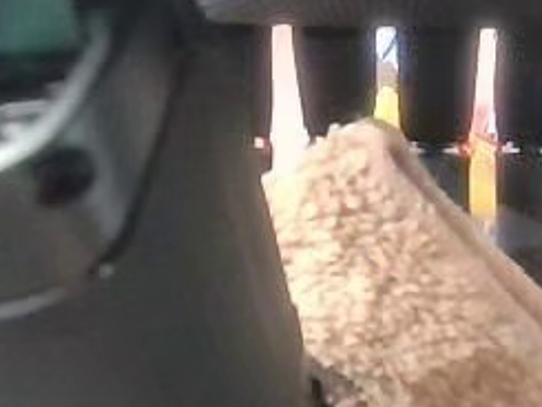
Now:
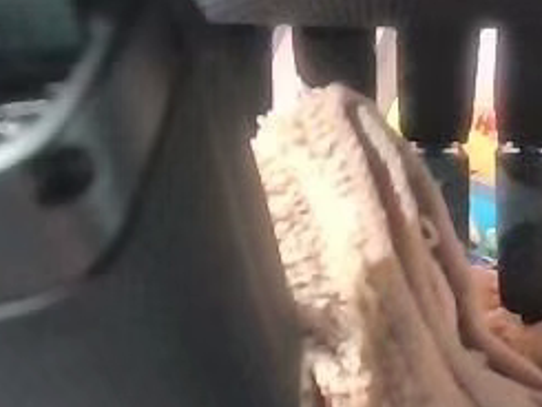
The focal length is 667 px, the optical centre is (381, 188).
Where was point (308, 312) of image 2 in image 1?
hidden
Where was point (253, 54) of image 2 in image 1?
on the gripper
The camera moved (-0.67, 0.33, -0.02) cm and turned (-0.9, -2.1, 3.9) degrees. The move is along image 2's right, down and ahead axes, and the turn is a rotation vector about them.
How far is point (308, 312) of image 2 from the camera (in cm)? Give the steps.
Same point in image 1: hidden, so can't triangulate
Depth by eye: about 9.1 cm
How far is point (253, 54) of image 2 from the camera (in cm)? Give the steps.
Same point in image 1: it moves with the camera, so can't triangulate
Depth by eye: about 10.5 cm
